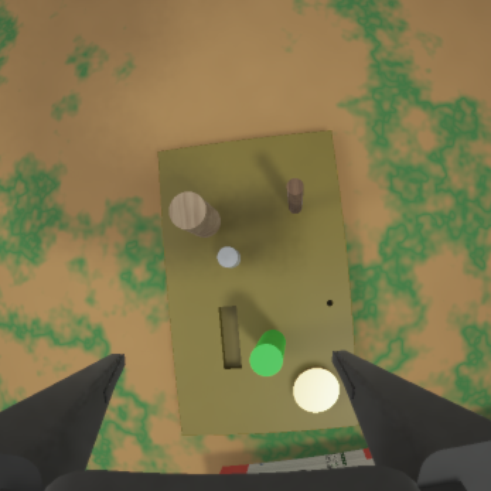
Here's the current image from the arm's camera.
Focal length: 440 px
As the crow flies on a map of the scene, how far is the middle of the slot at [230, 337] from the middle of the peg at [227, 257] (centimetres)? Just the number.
5.2
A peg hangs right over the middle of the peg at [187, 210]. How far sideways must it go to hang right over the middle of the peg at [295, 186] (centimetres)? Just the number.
6.0
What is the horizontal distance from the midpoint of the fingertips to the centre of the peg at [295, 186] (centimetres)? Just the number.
8.1
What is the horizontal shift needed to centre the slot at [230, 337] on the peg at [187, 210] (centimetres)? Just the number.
7.8
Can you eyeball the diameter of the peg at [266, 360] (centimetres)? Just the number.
1.7
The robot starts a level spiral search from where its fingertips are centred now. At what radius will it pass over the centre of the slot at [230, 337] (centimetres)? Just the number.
1.9
